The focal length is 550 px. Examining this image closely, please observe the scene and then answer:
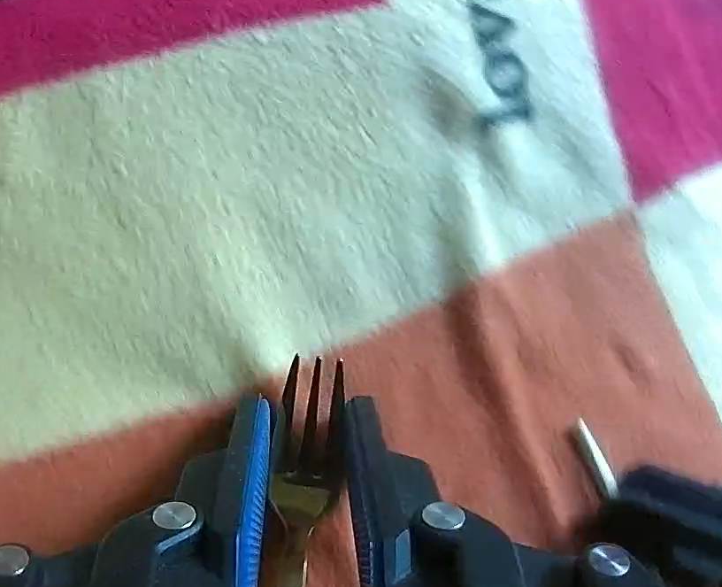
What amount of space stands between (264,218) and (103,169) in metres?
0.04

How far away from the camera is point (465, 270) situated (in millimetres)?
152

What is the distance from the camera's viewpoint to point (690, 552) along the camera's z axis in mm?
106

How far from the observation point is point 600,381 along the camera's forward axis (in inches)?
6.04

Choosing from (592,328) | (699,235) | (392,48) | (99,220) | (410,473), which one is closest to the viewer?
(410,473)

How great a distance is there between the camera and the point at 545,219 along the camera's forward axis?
0.17 m

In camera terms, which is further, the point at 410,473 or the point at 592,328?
the point at 592,328

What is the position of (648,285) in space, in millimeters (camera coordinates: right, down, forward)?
(101, -2, 173)

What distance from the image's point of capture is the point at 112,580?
0.205 ft

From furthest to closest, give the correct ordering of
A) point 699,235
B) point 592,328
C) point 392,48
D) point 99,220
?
point 699,235 → point 592,328 → point 392,48 → point 99,220

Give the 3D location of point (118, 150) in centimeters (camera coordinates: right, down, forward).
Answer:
(-5.6, -3.3, 11.5)

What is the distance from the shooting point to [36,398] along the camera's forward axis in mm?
109

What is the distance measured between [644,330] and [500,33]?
0.11 m

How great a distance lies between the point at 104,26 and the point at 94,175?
0.04 m

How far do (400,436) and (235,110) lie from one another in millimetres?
90

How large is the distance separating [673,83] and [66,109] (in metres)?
0.23

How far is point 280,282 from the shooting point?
13.4 centimetres

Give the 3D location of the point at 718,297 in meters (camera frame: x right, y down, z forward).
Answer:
(0.143, 0.002, 0.183)

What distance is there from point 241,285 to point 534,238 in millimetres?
90

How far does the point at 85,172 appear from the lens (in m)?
0.11

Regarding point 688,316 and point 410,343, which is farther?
point 688,316

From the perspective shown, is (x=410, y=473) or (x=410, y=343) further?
(x=410, y=343)

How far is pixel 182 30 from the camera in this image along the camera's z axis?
0.385ft
